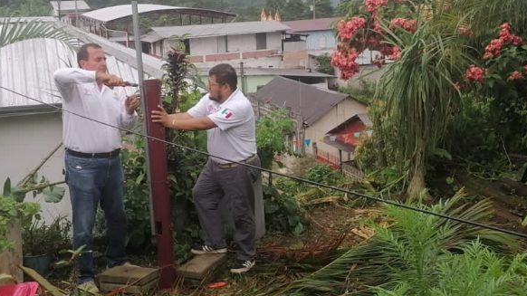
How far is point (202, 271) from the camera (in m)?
4.72
